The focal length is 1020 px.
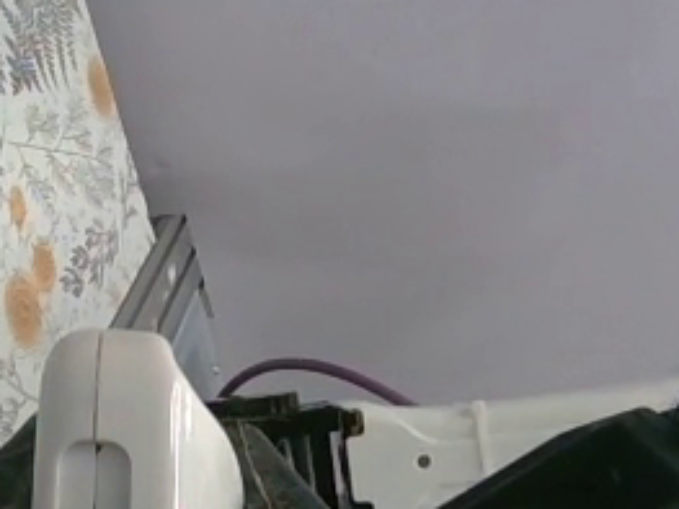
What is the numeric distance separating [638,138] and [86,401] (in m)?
0.694

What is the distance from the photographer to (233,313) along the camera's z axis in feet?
2.731

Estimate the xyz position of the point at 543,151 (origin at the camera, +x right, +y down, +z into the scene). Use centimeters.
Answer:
(14.0, -7.2, 75.4)

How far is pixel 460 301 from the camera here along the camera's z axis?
0.811m

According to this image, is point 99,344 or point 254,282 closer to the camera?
point 99,344

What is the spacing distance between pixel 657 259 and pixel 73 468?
2.419 ft

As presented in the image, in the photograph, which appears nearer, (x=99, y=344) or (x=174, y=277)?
(x=99, y=344)

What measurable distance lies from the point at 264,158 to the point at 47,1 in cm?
22.2

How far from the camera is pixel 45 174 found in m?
0.557

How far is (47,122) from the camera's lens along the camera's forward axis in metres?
0.569

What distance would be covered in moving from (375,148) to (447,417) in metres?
0.301

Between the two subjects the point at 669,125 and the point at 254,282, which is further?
the point at 254,282

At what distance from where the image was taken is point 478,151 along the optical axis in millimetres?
756

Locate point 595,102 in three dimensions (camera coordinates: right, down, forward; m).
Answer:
(0.170, -0.102, 0.736)

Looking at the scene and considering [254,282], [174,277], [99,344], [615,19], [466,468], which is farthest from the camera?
[254,282]

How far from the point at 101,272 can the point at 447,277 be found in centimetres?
29.4

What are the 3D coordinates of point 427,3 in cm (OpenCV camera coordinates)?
(5.6, -16.7, 71.1)

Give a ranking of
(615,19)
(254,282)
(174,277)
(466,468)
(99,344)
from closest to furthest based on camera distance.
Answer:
(99,344) → (466,468) → (615,19) → (174,277) → (254,282)

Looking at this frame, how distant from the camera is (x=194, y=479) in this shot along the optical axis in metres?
0.097

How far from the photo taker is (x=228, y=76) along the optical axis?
74.0cm

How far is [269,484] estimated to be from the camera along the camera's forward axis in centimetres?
11.1

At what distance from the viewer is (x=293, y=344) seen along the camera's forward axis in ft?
2.761

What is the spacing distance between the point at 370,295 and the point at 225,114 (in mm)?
184
